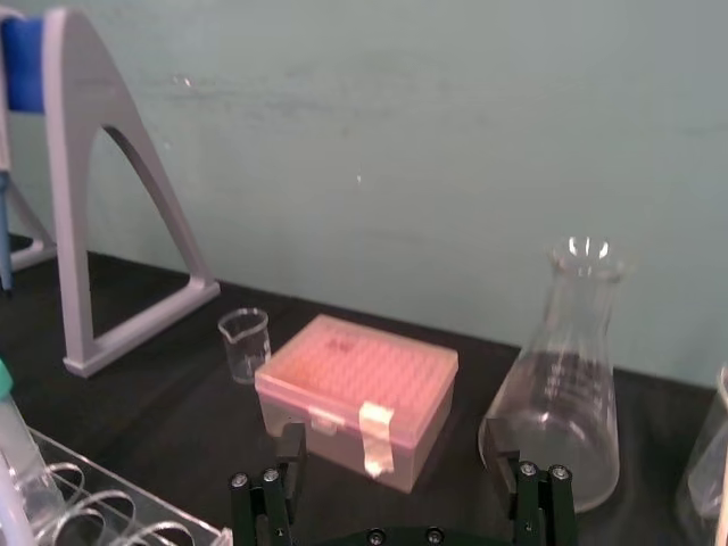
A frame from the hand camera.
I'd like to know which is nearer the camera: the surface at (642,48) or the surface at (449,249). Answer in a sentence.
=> When the surface at (642,48) and the surface at (449,249) are compared by distance to the camera, the closer is the surface at (642,48).
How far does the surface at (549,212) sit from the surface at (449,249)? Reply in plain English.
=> Straight-line distance, the surface at (449,249) to the surface at (549,212): 0.153 metres.
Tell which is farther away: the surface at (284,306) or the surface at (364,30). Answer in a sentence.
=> Of the two, the surface at (284,306) and the surface at (364,30), the farther is the surface at (364,30).
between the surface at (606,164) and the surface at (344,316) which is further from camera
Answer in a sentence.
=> Comparing the surface at (606,164) with the surface at (344,316), the object at greater depth is the surface at (606,164).
